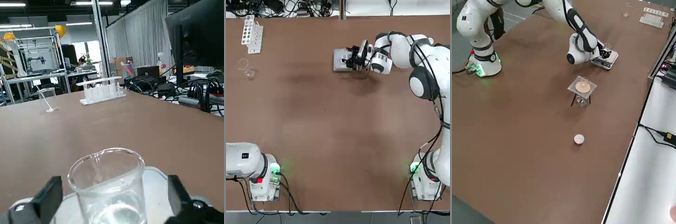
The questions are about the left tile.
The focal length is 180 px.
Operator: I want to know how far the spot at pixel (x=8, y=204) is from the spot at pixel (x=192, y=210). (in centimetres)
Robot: Just about 29.4 centimetres.
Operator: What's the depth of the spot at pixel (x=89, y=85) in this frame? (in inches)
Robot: 35.5 inches from the camera.
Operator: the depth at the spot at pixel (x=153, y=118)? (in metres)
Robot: 0.548 metres from the camera.
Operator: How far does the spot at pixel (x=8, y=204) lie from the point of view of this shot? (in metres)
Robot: The depth is 0.286 metres.
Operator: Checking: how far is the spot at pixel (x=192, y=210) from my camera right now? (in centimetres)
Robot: Estimated at 8.8 centimetres.
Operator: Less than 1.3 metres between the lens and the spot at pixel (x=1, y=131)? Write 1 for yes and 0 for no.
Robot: 1
